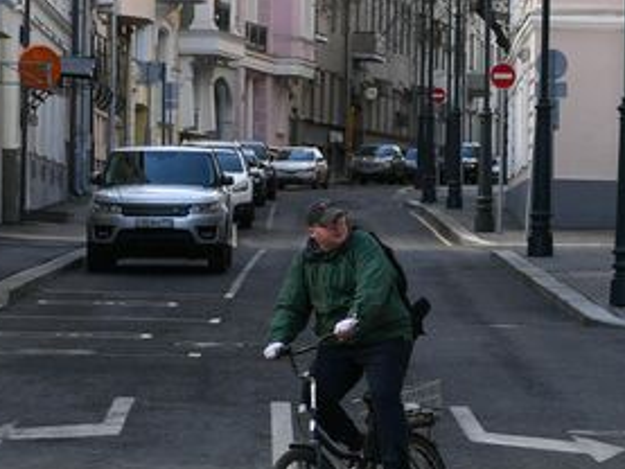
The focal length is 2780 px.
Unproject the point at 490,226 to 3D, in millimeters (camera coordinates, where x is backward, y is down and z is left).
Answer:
(-51115, -145, -3272)

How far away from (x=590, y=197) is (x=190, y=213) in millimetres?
20610

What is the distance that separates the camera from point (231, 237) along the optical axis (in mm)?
37475

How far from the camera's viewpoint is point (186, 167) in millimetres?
38327

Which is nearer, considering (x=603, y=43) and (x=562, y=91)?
(x=562, y=91)

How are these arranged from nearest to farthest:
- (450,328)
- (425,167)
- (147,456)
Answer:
(147,456) → (450,328) → (425,167)

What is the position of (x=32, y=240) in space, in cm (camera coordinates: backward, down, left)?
(-4456, 9, 448)

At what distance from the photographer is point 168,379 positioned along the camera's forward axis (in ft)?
70.8

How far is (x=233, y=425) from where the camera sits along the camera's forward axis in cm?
1842

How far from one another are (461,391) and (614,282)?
9.74 metres

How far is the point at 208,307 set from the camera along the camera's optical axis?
1195 inches

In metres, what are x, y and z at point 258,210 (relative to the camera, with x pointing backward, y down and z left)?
(-65.00, -0.55, 1.26)

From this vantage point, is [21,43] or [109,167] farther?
[21,43]

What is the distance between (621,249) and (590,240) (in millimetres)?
18051

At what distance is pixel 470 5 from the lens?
2988 inches

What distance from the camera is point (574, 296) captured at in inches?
1269

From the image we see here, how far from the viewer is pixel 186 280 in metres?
35.4

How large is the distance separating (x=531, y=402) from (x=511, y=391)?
0.86m

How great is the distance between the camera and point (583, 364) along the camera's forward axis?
2401cm

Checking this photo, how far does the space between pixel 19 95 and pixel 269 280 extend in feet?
57.9

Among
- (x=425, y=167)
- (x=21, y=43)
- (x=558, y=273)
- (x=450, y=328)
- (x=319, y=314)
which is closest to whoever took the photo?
(x=319, y=314)

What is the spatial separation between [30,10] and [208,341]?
92.2 feet
